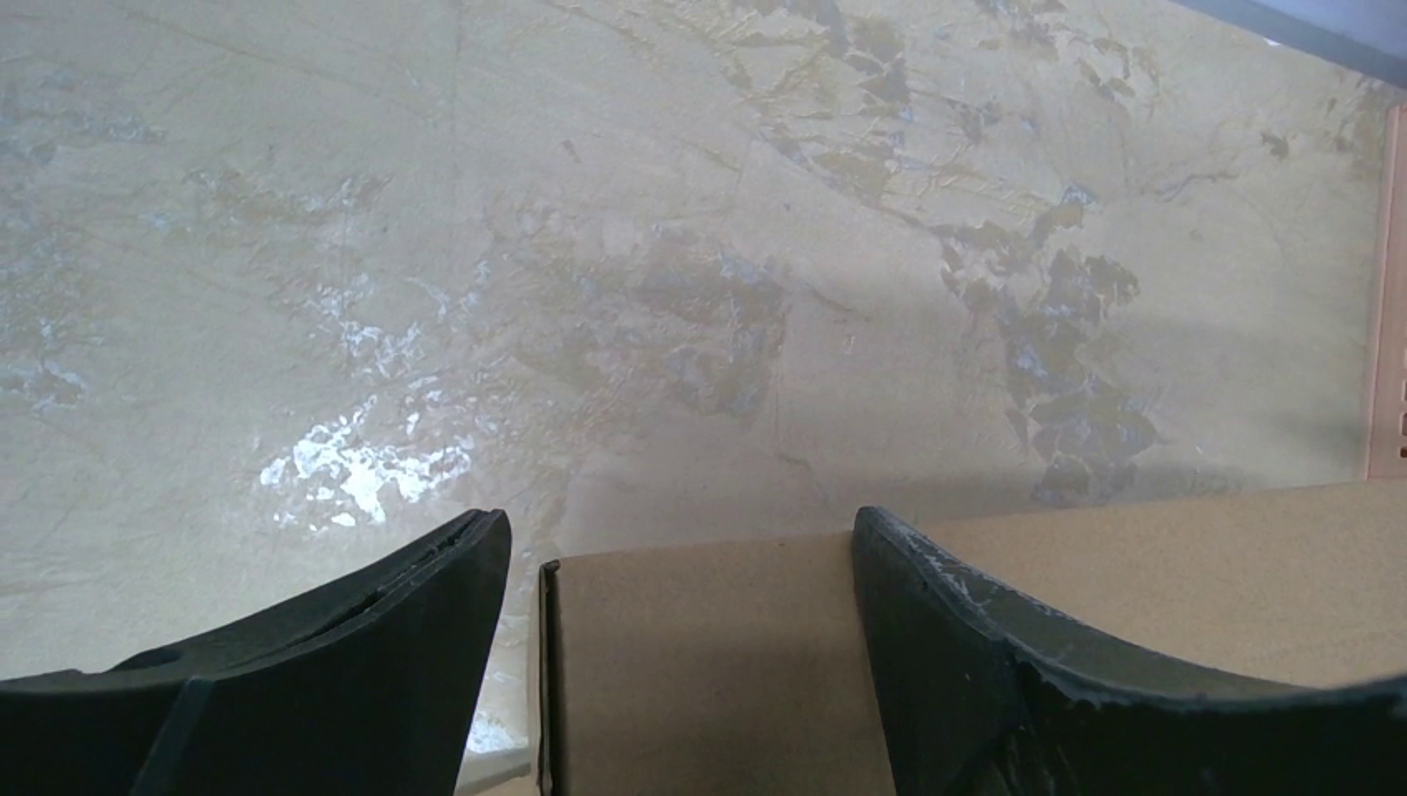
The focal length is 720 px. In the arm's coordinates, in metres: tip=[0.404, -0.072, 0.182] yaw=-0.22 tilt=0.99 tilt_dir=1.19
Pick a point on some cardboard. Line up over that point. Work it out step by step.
Cardboard: pixel (705, 664)
Going straight down, the gripper lands at: (600, 512)
Offset right in the image ≈ 0.005 m
Offset up in the image ≈ -0.026 m
Image right, in the arm's axes = (cos(yaw), sin(yaw)) = (cos(-0.22), sin(-0.22)) = (0.976, -0.218)
Image up, in the arm's axes = (-sin(yaw), cos(yaw)) = (0.218, 0.976)
Move = offset right * image right + offset up * image up = 0.005 * (0.976, -0.218) + (-0.026) * (0.218, 0.976) = (-0.001, -0.026) m
Goal = tip + move = (0.404, -0.072) + (-0.001, -0.026) = (0.403, -0.098) m
Length of the move = sqrt((-0.001)^2 + (-0.026)^2) = 0.026 m
Lined up before the move (within 0.02 m)? 0.026 >= 0.02, so no
